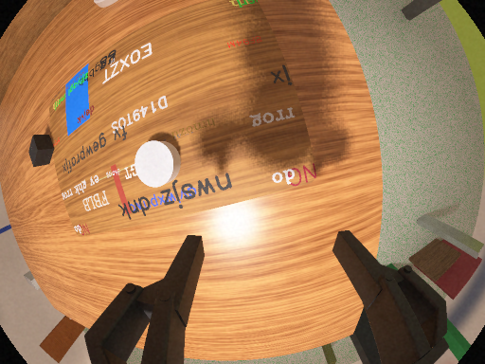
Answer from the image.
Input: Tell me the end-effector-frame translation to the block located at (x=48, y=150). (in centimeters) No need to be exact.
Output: Left: 33 centimetres, up: 6 centimetres, forward: 8 centimetres
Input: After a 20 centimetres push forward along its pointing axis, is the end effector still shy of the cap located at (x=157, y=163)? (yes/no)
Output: No
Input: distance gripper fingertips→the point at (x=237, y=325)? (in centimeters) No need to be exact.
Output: Around 22 centimetres
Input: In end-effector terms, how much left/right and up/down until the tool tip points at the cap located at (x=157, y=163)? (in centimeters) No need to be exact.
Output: Left: 9 centimetres, up: 3 centimetres
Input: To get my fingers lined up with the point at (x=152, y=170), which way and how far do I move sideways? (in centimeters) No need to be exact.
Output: Left: 10 centimetres
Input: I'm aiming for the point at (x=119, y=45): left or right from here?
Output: Left
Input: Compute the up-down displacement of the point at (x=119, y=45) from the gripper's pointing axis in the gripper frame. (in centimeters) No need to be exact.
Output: Up: 19 centimetres
